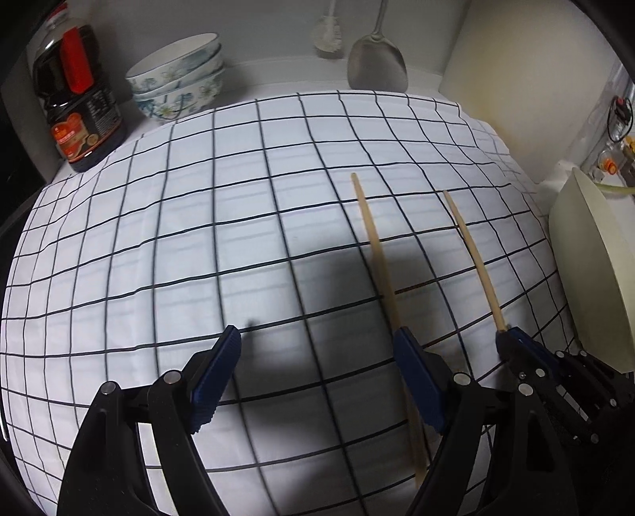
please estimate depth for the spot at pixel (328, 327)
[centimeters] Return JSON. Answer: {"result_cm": 13.6}
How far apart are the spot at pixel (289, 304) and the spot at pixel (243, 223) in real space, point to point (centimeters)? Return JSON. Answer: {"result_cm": 6.7}
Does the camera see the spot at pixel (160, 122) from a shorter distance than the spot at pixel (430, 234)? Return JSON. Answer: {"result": false}
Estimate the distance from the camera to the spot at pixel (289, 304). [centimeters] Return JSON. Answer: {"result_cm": 14.0}
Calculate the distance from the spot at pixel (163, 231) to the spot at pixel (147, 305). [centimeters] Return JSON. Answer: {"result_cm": 5.8}
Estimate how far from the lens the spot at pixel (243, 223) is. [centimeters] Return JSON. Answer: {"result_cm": 16.4}
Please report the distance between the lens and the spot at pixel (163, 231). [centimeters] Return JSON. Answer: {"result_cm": 15.5}
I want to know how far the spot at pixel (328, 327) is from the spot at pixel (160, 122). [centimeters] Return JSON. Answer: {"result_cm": 28.6}
